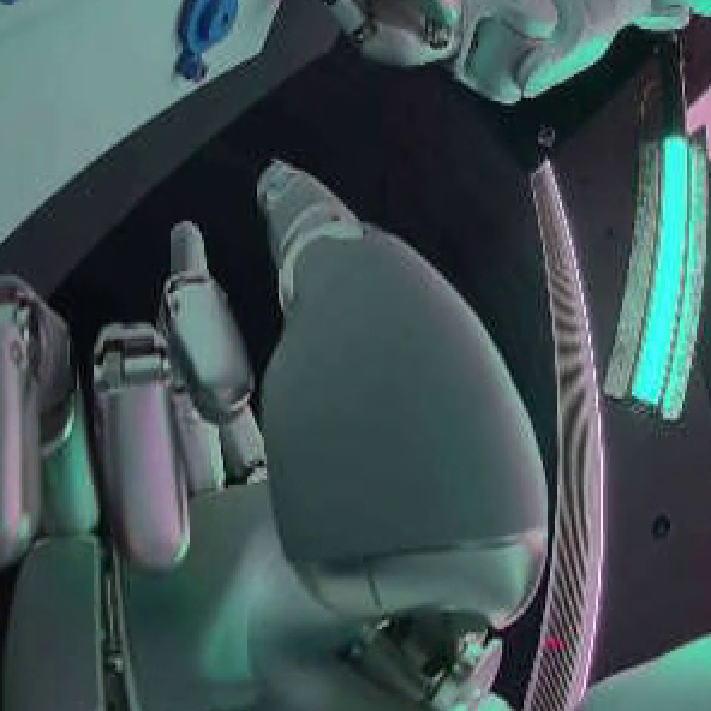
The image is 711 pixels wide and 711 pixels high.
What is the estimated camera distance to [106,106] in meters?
0.139

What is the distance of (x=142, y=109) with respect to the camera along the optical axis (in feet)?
0.589

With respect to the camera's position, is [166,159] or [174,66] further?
[166,159]

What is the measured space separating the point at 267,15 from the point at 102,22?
23.8 centimetres

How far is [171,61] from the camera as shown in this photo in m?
0.173

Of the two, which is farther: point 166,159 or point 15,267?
point 166,159

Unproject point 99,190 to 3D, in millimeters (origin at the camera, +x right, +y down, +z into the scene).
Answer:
(-211, -107, 196)

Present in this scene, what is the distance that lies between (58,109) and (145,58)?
0.072m

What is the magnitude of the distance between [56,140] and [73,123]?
0.014 metres

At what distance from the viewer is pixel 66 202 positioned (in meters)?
0.161

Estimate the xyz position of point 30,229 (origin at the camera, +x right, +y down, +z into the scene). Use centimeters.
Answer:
(-21.8, -6.2, 13.6)

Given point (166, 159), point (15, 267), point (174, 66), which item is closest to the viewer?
point (15, 267)

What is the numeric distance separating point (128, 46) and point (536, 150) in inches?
105.82

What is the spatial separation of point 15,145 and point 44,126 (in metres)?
0.020

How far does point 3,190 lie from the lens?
0.092 m

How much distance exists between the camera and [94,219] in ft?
0.703

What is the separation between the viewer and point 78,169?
0.148m

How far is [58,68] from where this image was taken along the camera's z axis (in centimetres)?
8.5

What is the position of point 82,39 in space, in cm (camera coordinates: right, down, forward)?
(-13.1, -12.6, 8.8)

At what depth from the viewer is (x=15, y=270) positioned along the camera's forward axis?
0.139 meters

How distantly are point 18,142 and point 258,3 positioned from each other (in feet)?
0.838

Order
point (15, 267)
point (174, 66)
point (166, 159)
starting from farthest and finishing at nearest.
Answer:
point (166, 159) > point (174, 66) > point (15, 267)
